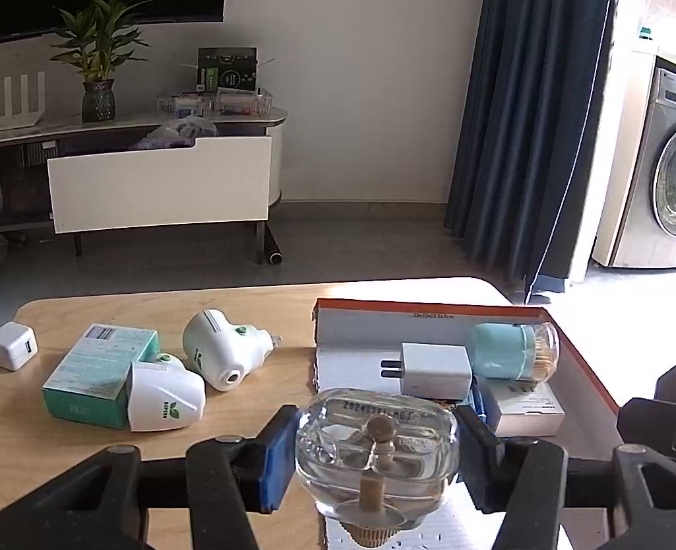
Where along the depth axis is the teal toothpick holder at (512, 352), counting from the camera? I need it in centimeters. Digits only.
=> 35.9
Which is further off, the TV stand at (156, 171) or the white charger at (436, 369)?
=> TV stand
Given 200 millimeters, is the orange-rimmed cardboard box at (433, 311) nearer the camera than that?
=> Nope
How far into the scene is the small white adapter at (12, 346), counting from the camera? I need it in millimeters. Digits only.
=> 374
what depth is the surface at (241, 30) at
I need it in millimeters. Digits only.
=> 1442
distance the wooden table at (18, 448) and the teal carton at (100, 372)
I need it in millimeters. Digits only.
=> 93
